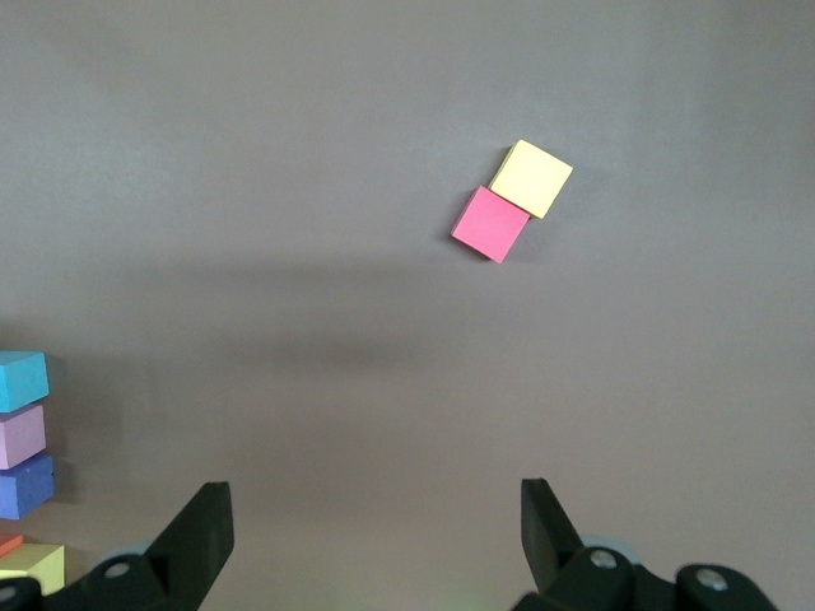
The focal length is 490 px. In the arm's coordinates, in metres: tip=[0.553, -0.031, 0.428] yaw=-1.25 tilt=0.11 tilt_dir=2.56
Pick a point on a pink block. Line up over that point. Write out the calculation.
Pink block: at (490, 223)
Going straight down, the gripper lands at: (429, 291)
Gap right in the picture ≈ 0.067 m
Gap up in the picture ≈ 0.080 m
Picture right, in the arm's axes = (cos(yaw), sin(yaw)) = (cos(-1.25), sin(-1.25)) = (0.315, -0.949)
Picture up, in the arm's axes = (-sin(yaw), cos(yaw)) = (0.949, 0.315)
Move = gap right × picture right + gap up × picture up = 0.067 × (0.315, -0.949) + 0.080 × (0.949, 0.315) = (0.097, -0.038) m
Target = tip + move = (0.553, -0.031) + (0.097, -0.038) = (0.650, -0.069) m
Distance to move = √(0.097² + (-0.038)²) = 0.104 m
Lined up before moving (within 0.02 m)? 0.104 ≥ 0.02, so no
